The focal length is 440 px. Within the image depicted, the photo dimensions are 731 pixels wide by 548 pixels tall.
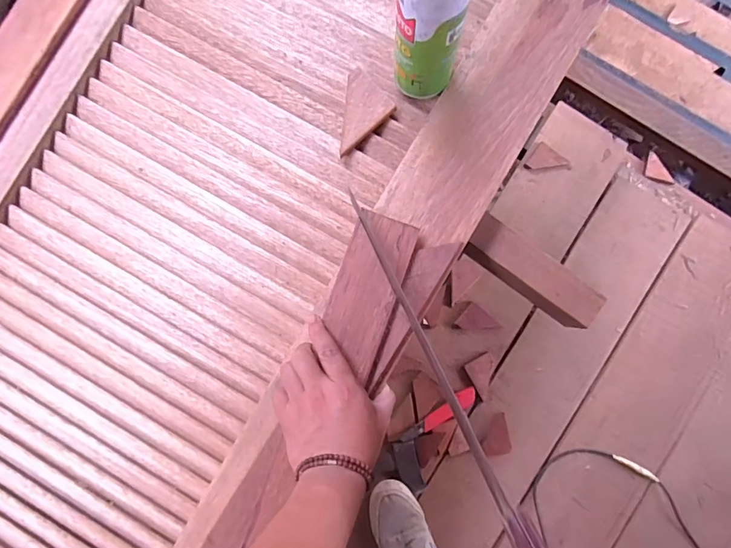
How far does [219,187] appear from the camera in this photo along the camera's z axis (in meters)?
0.514

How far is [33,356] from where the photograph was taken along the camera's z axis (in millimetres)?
516

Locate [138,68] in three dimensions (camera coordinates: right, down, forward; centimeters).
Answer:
(-26.9, -24.4, 52.4)

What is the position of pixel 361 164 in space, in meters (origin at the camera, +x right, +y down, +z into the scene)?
(-0.005, -0.126, 0.508)

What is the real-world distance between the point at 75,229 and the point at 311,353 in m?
0.325

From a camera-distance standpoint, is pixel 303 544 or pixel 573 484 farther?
pixel 573 484

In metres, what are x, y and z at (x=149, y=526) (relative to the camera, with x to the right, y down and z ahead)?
(-0.242, 0.283, 0.495)

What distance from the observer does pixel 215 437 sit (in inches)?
19.67

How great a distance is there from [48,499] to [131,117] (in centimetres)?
44.7

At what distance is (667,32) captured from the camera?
116.3 cm

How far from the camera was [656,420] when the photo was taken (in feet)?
3.059

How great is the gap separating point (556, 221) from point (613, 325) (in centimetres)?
25.3

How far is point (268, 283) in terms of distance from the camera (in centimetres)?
50.8

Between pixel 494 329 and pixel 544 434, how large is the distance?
24.5cm

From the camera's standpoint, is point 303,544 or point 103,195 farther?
point 103,195

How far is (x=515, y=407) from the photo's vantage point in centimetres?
94.9

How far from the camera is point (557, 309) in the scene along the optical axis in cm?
52.8

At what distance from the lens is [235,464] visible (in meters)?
0.485

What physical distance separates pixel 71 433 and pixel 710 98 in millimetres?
1540

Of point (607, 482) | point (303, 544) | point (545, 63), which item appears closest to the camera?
point (303, 544)

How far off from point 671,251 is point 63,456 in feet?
3.670

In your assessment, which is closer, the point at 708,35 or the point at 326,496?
the point at 326,496

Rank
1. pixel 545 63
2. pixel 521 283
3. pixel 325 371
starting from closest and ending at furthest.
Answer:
pixel 325 371 < pixel 545 63 < pixel 521 283
